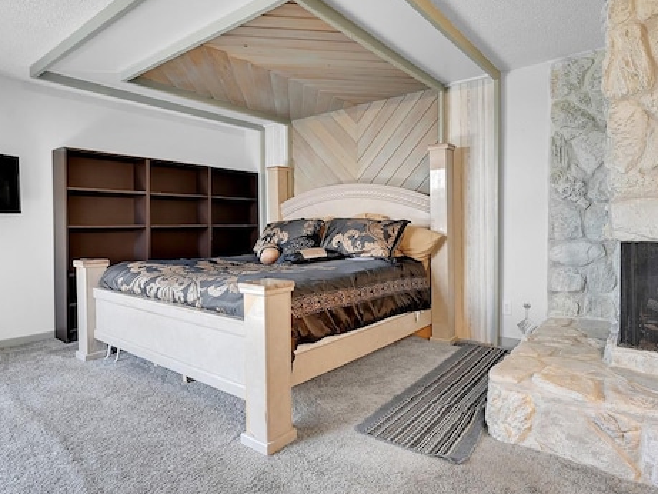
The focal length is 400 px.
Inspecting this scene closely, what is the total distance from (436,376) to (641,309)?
1.23 metres

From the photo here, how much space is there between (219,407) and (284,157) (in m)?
3.17

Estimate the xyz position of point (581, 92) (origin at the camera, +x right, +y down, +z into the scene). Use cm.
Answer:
(188, -115, 287)

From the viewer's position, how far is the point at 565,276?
2.99m

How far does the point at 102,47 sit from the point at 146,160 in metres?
1.36

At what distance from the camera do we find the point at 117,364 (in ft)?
9.78

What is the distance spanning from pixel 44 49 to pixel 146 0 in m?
1.24

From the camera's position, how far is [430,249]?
3.28m

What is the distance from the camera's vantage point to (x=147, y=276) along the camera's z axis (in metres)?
2.64

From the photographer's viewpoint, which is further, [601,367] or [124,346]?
[124,346]

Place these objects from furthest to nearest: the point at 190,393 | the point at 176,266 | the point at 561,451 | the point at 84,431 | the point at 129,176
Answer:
1. the point at 129,176
2. the point at 176,266
3. the point at 190,393
4. the point at 84,431
5. the point at 561,451

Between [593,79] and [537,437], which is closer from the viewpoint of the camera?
[537,437]

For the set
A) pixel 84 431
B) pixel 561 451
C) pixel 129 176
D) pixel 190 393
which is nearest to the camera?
pixel 561 451

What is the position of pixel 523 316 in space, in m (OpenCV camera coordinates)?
(1.58, 0.56, 3.24)

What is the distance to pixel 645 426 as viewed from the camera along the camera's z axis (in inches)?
59.7

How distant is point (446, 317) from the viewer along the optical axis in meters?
3.35

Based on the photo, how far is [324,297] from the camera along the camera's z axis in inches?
87.4

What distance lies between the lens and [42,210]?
3685 millimetres

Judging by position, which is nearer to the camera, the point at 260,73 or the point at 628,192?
the point at 628,192

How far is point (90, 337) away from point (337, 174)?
2.65 meters

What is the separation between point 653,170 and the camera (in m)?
1.77

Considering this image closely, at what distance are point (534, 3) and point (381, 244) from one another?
5.99 feet

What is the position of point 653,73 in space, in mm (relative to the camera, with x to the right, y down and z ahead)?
(1482, -794, 1750)
